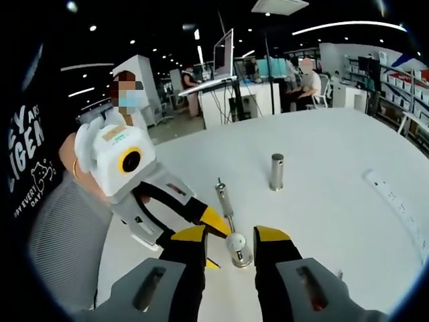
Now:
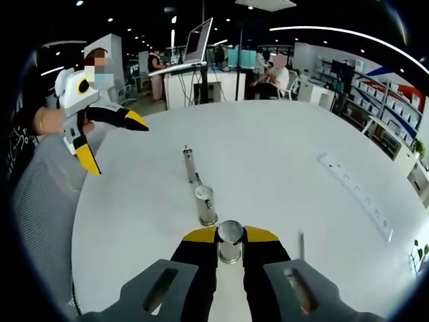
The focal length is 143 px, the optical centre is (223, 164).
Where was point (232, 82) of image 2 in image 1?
[267, 94]
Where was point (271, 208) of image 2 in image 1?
[312, 245]
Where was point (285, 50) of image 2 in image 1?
[312, 53]
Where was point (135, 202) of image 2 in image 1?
hidden
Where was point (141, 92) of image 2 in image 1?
[177, 109]
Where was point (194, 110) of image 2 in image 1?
[230, 128]
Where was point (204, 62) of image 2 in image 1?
[234, 76]
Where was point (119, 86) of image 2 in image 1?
[154, 105]
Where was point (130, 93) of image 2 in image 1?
[166, 111]
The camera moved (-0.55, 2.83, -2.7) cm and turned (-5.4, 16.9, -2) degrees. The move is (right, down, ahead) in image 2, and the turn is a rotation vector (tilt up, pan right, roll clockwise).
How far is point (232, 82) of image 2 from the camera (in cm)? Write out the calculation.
Match in image 1: (267, 94)
Lens distortion: too large to triangulate
Depth by eye ≈ 182.3 cm
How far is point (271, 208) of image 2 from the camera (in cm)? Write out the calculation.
Match in image 1: (312, 245)
Lens distortion: too large to triangulate
Depth by eye ≈ 20.3 cm
